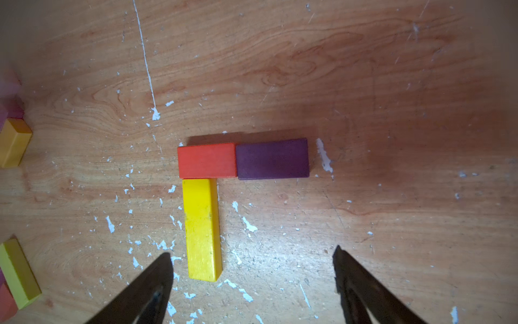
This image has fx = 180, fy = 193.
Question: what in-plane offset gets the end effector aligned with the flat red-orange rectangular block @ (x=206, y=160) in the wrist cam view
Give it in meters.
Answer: 0.044 m to the left, 0.013 m up

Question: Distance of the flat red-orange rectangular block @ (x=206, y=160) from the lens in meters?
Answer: approx. 0.166 m

